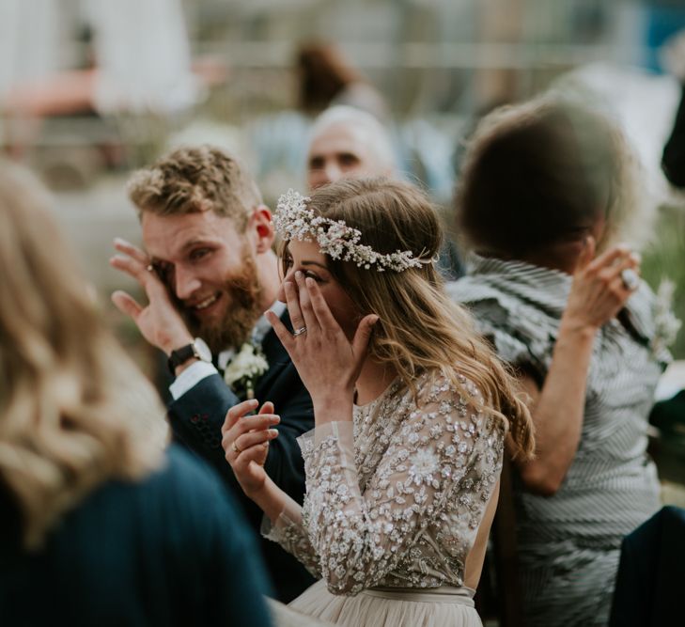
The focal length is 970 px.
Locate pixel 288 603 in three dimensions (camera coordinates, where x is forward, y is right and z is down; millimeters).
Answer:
(2324, -128, 696)

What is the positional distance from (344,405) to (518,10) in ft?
31.7

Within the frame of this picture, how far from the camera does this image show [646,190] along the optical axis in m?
2.98

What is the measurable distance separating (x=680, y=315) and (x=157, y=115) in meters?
4.30

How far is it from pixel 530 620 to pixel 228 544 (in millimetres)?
1658

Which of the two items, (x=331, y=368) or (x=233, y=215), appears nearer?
(x=331, y=368)

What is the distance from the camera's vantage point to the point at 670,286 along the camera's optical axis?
3.10m

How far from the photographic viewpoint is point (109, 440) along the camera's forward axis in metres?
1.17

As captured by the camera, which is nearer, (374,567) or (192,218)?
(374,567)

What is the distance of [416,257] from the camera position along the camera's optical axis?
2.11m

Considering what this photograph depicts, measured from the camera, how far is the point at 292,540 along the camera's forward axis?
7.19 feet

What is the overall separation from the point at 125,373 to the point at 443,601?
102cm

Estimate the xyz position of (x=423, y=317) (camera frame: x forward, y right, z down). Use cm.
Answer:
(206, 17, 1)

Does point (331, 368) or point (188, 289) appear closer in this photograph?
point (331, 368)

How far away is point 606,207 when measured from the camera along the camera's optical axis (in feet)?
9.28

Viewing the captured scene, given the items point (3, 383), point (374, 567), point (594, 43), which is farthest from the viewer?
point (594, 43)

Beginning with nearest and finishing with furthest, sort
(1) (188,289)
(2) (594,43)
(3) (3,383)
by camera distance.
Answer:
1. (3) (3,383)
2. (1) (188,289)
3. (2) (594,43)

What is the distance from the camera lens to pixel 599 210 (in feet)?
9.18

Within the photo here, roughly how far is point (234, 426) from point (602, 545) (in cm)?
119

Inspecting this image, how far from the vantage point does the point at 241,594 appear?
128cm

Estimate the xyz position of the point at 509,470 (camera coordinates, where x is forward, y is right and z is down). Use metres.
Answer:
(2.55, 0.44, 0.41)

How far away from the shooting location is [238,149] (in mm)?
7078

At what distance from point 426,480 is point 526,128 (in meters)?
1.33
